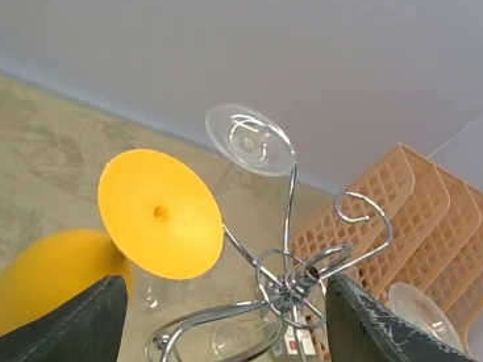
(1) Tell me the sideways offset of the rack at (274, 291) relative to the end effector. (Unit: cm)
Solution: 2.1 centimeters to the right
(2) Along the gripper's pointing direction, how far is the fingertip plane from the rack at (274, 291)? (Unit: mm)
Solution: about 92 millimeters
